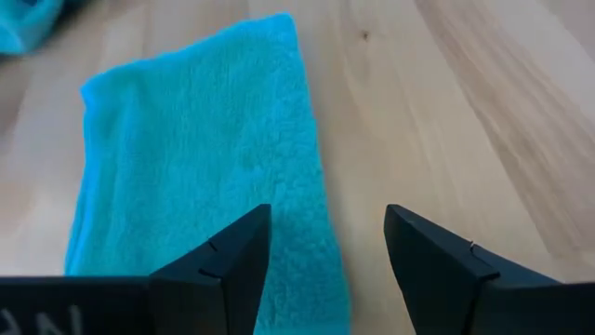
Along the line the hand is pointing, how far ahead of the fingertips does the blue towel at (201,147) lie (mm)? 56 millimeters.
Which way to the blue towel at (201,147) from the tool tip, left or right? Left.
